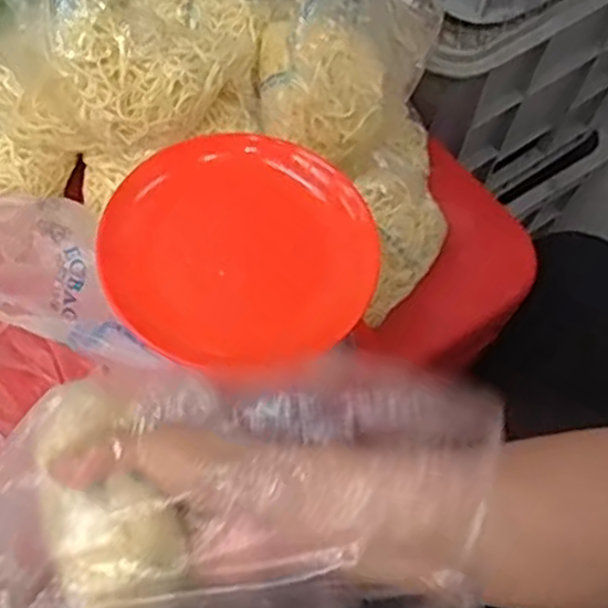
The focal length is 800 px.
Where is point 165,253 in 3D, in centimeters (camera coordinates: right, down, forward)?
(-8.0, -2.9, 44.5)

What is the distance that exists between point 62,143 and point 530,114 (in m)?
0.546

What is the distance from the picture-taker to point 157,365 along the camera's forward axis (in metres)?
0.441

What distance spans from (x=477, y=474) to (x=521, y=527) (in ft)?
0.107

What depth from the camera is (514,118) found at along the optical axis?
35.09 inches

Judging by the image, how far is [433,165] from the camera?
694mm

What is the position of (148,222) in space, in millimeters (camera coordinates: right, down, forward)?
(-89, -46, 444)

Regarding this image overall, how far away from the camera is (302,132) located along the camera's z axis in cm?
58.1

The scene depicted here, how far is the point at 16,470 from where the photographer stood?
391 mm

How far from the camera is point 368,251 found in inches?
18.50

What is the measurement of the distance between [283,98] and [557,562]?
13.65 inches

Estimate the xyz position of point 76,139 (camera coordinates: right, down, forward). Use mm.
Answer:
(-175, -126, 589)

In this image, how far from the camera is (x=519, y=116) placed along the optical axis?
909 mm

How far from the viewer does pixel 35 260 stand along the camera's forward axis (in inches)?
18.46

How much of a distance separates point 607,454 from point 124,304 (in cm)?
26.0

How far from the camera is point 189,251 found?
0.450 metres
